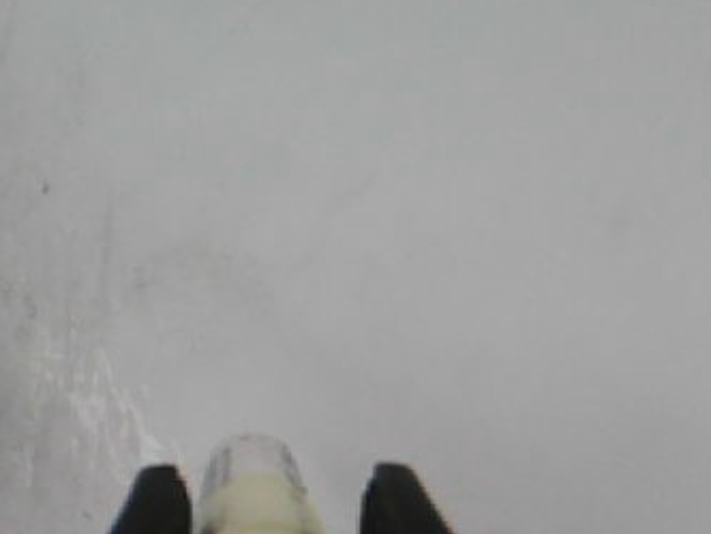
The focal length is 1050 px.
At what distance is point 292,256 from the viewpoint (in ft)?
0.865

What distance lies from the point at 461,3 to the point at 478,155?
0.148 feet

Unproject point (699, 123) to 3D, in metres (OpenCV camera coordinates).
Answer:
(0.077, -0.032, 0.244)

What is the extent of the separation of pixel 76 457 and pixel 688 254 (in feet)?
0.500

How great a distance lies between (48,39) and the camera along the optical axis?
1.037 feet

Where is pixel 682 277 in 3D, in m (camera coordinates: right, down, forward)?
(0.069, 0.002, 0.232)

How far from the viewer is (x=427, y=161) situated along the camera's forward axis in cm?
26.2

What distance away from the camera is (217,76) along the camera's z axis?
0.292 metres

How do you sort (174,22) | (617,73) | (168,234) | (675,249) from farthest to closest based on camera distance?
(174,22), (168,234), (617,73), (675,249)

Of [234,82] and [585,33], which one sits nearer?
[585,33]

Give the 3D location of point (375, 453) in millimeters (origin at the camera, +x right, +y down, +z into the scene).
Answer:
(4, 42, 238)

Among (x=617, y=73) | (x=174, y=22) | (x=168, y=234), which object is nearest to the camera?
(x=617, y=73)

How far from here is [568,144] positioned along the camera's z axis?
25.2cm

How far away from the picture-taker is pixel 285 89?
283mm

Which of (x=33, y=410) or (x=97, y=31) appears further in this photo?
(x=97, y=31)

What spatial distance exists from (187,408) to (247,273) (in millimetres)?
37

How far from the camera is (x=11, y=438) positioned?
26.6cm

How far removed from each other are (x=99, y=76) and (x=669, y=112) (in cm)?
15.9

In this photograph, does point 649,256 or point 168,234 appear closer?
point 649,256

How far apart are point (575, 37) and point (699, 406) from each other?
95 millimetres

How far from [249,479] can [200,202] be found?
0.439 ft

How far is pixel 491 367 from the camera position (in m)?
0.237

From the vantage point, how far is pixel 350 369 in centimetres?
24.8
